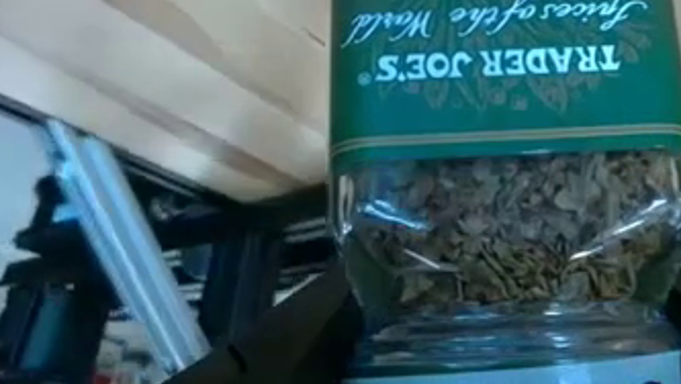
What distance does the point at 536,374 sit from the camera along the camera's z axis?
0.203 feet

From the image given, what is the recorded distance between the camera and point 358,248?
75 mm

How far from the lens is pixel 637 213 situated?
2.66 inches

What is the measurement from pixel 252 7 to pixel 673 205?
7.02 inches

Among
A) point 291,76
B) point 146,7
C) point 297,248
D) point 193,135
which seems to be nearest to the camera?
point 146,7

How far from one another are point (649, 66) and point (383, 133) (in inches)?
1.21

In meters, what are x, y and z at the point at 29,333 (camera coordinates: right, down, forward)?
(-0.220, 0.102, 0.521)

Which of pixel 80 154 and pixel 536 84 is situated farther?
pixel 80 154

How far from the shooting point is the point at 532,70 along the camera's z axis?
2.75 inches

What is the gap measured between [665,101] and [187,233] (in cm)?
34.6

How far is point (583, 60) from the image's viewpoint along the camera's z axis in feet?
0.228

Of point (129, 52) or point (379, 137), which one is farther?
point (129, 52)

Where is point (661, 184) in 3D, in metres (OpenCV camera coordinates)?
(0.035, -0.001, 0.068)

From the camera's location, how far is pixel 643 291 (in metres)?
0.070

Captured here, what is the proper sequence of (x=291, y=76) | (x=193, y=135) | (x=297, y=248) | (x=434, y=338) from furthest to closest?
(x=297, y=248) → (x=193, y=135) → (x=291, y=76) → (x=434, y=338)

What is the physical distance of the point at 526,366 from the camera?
0.062 meters

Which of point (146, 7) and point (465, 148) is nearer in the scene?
point (465, 148)

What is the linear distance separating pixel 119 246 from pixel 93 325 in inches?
9.36

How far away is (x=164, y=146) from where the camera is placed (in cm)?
32.7

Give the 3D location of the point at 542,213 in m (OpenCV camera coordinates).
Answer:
(0.021, 0.002, 0.068)

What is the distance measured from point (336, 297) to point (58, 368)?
49.0 centimetres

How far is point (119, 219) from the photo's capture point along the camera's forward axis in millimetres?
334
